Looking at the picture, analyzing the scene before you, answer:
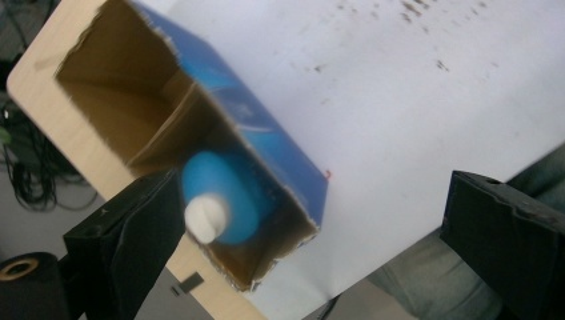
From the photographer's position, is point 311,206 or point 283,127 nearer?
point 311,206

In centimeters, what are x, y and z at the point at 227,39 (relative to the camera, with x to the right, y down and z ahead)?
(-7.3, -15.8, 37.8)

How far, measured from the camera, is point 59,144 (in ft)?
1.537

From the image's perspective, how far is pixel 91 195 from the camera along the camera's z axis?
1.241 metres

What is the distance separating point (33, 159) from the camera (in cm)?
125.3

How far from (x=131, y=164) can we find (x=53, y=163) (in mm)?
1315

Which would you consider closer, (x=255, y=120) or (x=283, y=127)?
(x=255, y=120)

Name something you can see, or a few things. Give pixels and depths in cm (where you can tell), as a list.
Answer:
- blue cardboard box (293, 167)
- blue bottle (227, 196): 22.3 cm
- small white cap (204, 219): 20.1 cm

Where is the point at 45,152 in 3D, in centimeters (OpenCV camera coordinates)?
(-101.9, -3.3, 123.3)

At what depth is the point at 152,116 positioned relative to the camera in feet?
1.111

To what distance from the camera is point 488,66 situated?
0.334 m

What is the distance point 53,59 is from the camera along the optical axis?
437mm

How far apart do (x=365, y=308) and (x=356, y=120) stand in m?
0.889

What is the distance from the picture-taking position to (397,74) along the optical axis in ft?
1.152

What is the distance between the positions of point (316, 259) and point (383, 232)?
100 millimetres

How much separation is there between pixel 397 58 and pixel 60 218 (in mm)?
1542

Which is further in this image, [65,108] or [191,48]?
[65,108]

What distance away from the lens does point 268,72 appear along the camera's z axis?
376 millimetres
